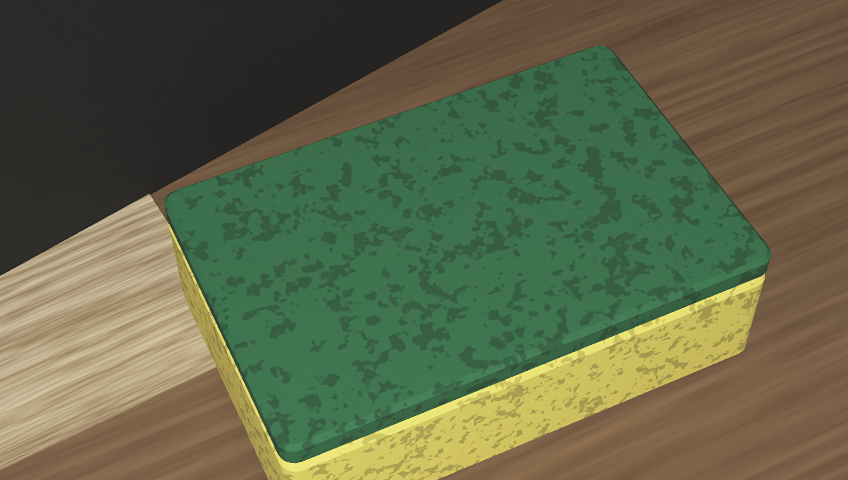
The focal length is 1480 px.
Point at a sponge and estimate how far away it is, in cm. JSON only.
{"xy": [464, 274], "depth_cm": 28.6}
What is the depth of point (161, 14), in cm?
31.1
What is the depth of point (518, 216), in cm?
29.6
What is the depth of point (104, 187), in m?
0.333
